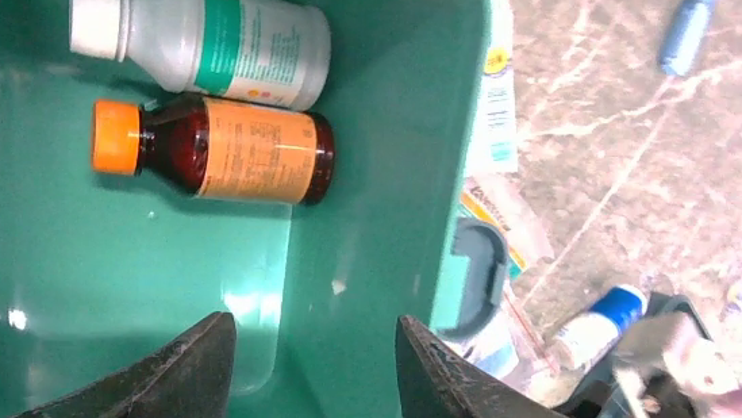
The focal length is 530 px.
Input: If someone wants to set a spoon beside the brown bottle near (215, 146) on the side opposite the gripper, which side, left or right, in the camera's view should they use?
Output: Left.
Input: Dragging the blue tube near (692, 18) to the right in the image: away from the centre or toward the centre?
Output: Away from the centre.
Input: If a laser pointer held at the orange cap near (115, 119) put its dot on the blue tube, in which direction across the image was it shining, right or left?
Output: Right.
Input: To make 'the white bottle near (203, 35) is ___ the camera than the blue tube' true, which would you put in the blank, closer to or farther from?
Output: Closer to.
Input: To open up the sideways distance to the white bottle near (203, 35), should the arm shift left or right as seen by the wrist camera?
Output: Right.
